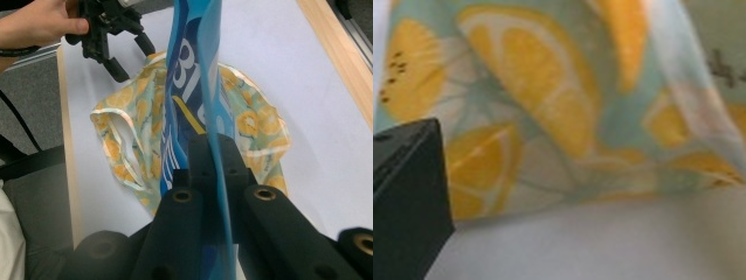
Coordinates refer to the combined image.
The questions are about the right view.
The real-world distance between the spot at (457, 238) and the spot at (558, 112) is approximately 2 inches.
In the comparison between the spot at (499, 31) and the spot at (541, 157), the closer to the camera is the spot at (499, 31).
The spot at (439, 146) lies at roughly 4 inches from the camera.
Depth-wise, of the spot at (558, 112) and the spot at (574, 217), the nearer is the spot at (558, 112).
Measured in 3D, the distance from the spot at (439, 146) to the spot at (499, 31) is 1 inch.
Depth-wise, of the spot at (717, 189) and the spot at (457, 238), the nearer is the spot at (457, 238).
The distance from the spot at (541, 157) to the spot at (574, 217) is 1 inch.
